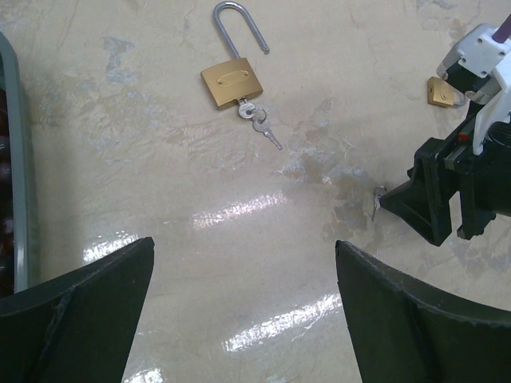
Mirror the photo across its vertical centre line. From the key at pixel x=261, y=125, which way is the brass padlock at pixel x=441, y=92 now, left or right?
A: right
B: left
B
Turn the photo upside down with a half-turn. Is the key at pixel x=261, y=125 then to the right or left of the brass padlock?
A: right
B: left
A
